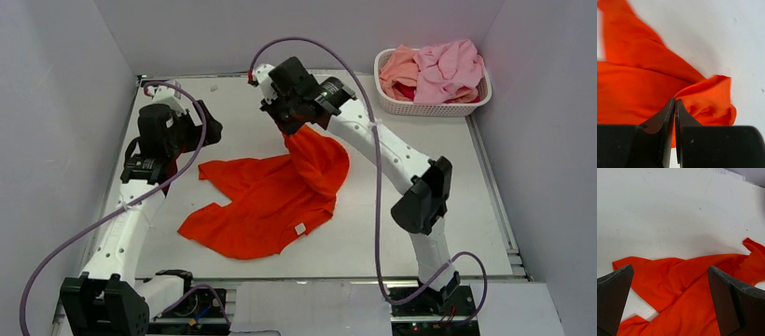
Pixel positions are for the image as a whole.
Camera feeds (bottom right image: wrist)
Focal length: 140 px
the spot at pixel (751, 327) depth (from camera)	7 cm
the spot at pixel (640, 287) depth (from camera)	33 cm
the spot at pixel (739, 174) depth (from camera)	60 cm
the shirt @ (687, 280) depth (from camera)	38 cm
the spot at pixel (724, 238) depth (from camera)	48 cm
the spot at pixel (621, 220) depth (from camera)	36 cm
